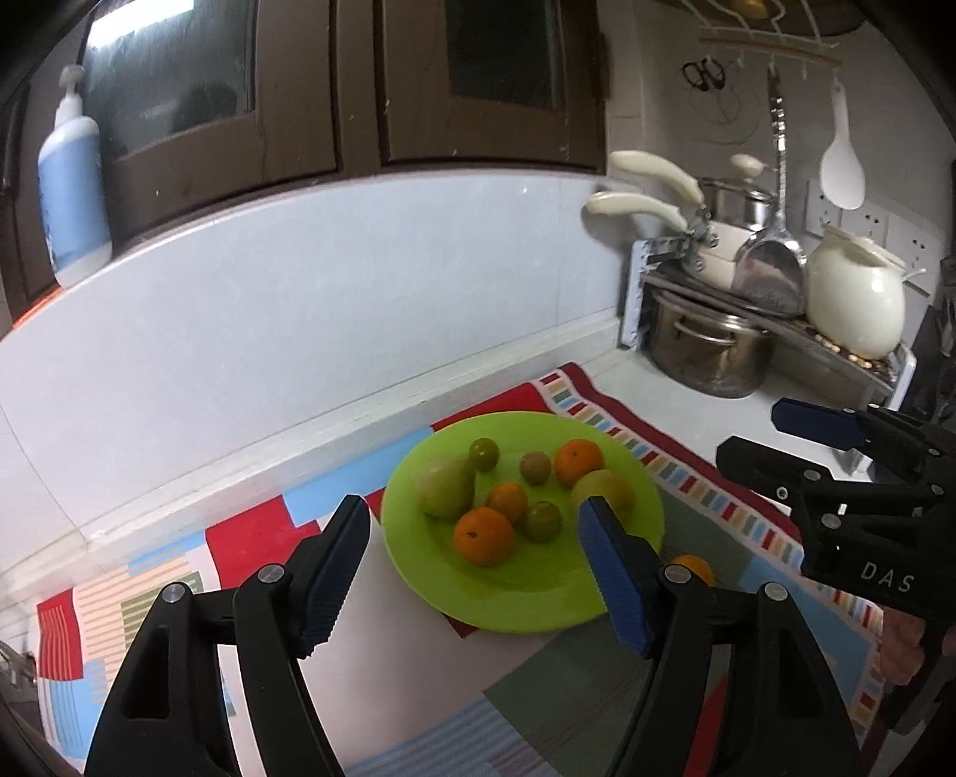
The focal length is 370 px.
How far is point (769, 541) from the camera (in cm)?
22.8
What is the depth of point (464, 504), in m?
0.265
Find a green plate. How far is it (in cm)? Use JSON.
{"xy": [545, 589], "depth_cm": 22.1}
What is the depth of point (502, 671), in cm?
18.3
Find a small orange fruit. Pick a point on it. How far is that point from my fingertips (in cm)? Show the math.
Where the fingertips would meet: at (473, 501), depth ≈ 13.1 cm
Small orange fruit: at (483, 538), depth ≈ 22.8 cm
Ahead = object depth - fingertip depth = 22.8 - 13.1 = 9.7 cm
Right of the fingertips ≈ 0.6 cm
Down from the fingertips ≈ 5.2 cm
Total distance = √(ahead² + right² + down²) = √(9.7² + 0.6² + 5.2²) = 11.0 cm
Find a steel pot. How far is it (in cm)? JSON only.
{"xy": [711, 352], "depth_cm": 38.0}
